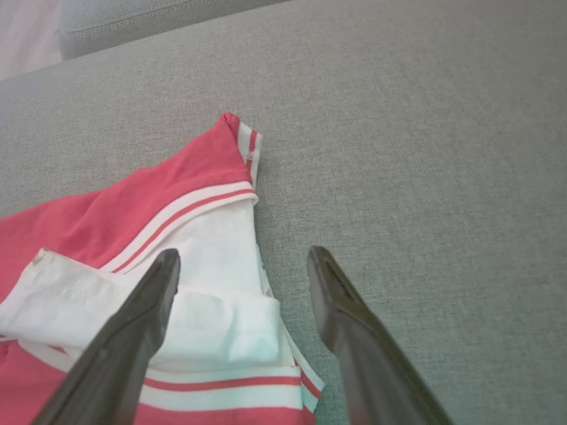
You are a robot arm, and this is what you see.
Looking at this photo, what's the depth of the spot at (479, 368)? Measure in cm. 15.9 cm
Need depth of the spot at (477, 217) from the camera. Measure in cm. 19.3 cm
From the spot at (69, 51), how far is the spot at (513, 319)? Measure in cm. 62.0 cm
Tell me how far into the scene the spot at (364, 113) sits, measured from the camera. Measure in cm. 23.6 cm
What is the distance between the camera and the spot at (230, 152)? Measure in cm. 19.8 cm
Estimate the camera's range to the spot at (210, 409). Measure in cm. 14.7 cm
